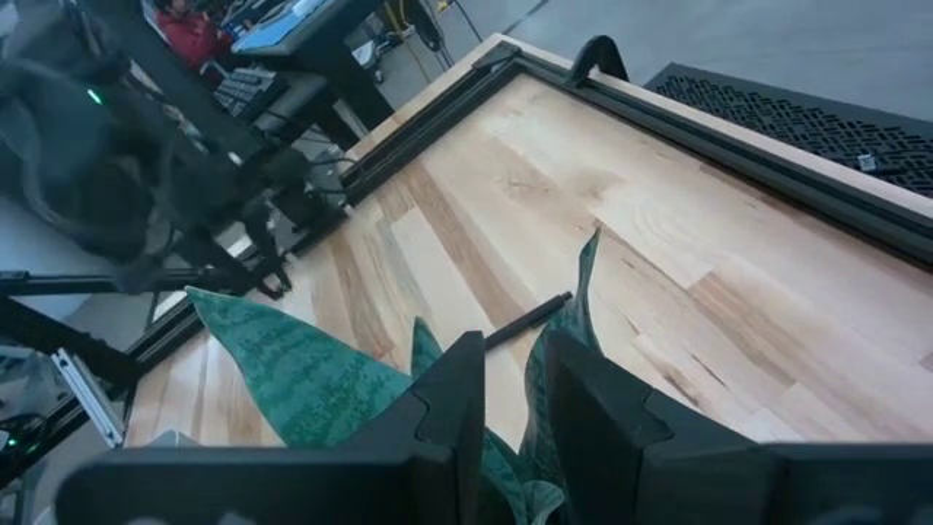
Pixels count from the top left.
A laser rangefinder at the camera fires one pulse that strikes both the black frame rail located at <889, 225> and the leaf located at <322, 387>. Does the reflection off the black frame rail located at <889, 225> come back later? Answer in JSON. -> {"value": "yes"}
If someone looked at this image through the back of the sheet, on which side of the black frame rail located at <889, 225> would they see the leaf located at <322, 387>, left or right? Answer in JSON. -> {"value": "right"}
Which half of the photo could you skip when looking for the black frame rail located at <889, 225>, right or left? Answer in JSON. -> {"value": "left"}
A helper must lay a rope straight from the camera to one object. Which requires the shortest rope, the black frame rail located at <889, 225> or the leaf located at <322, 387>? Answer in JSON. -> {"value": "the leaf"}
